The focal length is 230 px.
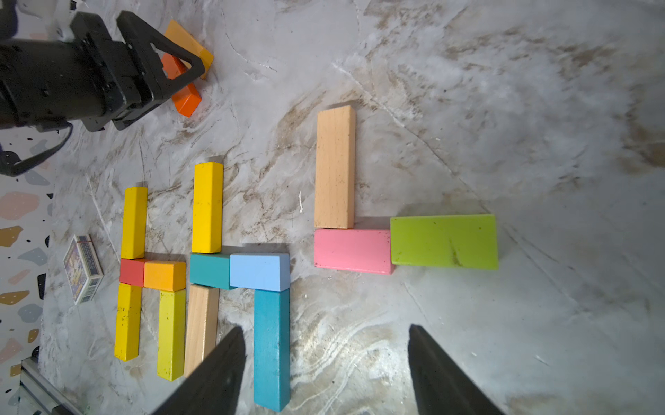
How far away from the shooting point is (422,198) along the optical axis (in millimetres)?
166

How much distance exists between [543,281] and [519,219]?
1.38 inches

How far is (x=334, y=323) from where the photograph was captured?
189 mm

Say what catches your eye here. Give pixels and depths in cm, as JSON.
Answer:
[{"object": "matchbox", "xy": [83, 267], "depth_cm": 35.7}, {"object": "green block", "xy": [444, 241], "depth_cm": 14.6}]

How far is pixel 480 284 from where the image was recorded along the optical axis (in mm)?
148

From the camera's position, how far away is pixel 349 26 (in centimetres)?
20.1

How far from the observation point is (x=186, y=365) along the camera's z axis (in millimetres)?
244

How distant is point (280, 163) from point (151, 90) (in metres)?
0.13

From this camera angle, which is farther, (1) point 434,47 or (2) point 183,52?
(2) point 183,52

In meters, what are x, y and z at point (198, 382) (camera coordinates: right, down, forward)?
(-0.037, 0.047, 0.067)

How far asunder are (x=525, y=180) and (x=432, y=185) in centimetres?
5.2

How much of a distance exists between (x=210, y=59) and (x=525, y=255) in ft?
1.15

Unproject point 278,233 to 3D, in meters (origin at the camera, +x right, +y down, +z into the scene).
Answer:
(-0.046, 0.024, 0.220)

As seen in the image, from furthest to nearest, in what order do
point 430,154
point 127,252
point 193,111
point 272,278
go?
point 127,252, point 193,111, point 272,278, point 430,154

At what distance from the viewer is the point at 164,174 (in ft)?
1.02

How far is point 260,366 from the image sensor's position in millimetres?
201

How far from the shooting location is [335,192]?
181mm

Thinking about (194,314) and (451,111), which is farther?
(194,314)
